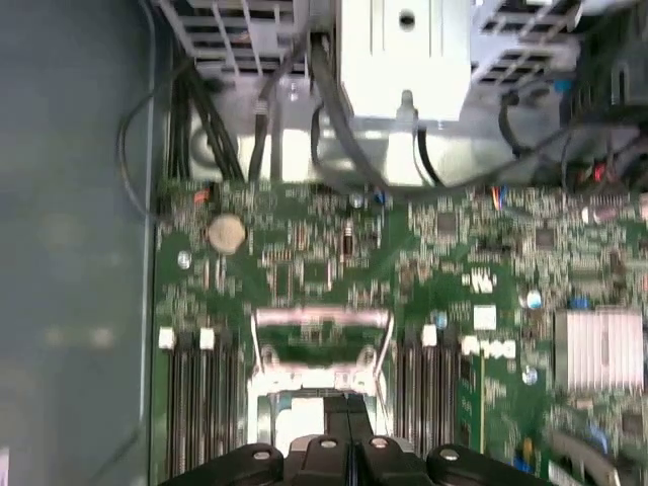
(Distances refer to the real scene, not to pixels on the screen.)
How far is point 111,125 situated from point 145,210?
0.133ft

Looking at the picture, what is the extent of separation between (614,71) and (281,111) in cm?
16.2

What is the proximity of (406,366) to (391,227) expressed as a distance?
77 millimetres

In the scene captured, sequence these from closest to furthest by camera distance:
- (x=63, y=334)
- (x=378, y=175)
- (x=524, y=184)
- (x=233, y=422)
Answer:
(x=63, y=334) → (x=378, y=175) → (x=233, y=422) → (x=524, y=184)

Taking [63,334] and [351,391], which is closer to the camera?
[63,334]

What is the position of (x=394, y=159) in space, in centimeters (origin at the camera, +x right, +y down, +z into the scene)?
(4.3, -5.3, 24.1)

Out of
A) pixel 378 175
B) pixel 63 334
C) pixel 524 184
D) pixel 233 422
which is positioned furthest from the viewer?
pixel 524 184

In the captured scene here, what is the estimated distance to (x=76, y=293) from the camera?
14.9 cm

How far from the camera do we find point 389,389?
222 mm

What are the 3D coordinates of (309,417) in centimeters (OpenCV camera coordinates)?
(-0.7, 9.2, 21.5)

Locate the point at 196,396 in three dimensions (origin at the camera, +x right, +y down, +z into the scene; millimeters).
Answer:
(-67, 80, 215)

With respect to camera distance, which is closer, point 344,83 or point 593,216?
point 344,83

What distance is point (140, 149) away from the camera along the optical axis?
0.202 meters

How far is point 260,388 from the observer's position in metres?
0.217

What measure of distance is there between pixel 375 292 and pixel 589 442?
0.122 m

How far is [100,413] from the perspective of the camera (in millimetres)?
169

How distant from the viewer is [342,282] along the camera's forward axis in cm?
22.4

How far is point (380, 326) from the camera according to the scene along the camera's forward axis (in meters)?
0.224

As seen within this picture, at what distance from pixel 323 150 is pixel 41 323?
0.544ft

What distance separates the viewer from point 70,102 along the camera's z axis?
140 millimetres

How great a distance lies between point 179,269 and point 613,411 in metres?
0.259

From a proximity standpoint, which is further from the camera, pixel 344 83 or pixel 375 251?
pixel 375 251

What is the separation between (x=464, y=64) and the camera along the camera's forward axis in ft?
0.482
